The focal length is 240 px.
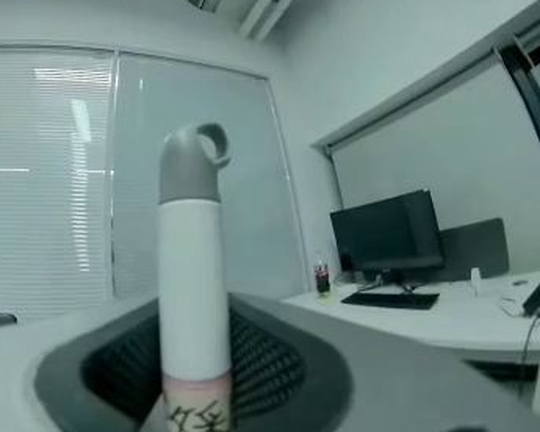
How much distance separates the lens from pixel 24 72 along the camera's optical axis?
66.9 centimetres

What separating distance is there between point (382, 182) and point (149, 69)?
1.599 meters

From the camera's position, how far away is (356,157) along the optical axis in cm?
160.3

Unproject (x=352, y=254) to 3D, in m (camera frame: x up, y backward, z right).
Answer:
(-0.221, -1.382, 0.474)

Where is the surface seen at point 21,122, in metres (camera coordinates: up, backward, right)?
(0.419, -0.679, -1.175)

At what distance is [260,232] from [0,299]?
135.2 centimetres

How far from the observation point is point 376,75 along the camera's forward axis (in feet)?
4.068

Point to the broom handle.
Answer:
(193, 296)

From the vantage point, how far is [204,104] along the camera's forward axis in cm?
130.1

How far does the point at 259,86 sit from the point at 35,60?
1.486m

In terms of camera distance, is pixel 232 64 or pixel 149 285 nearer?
pixel 149 285

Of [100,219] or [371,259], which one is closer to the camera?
[100,219]

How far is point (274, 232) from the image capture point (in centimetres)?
144.8

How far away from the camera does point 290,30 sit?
1.688m

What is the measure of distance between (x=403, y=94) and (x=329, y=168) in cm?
74.8

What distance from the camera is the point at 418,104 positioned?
120.6 cm

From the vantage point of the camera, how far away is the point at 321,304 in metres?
1.201

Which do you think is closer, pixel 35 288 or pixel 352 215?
pixel 35 288
